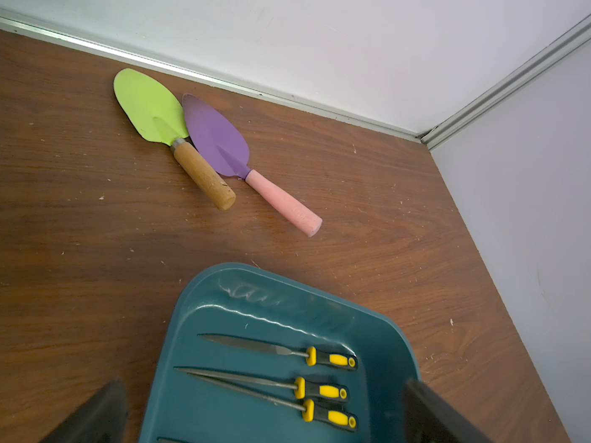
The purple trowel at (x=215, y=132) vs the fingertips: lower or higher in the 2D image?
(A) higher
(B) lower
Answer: (A) higher
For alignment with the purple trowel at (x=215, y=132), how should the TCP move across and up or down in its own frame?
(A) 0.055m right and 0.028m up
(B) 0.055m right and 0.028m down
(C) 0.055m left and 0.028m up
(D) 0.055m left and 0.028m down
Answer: (C) 0.055m left and 0.028m up
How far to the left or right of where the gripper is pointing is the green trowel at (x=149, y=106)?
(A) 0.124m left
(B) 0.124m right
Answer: (A) 0.124m left
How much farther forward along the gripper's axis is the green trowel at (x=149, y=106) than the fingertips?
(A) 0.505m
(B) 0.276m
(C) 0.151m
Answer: (B) 0.276m
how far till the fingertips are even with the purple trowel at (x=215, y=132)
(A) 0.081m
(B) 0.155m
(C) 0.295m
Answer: (C) 0.295m
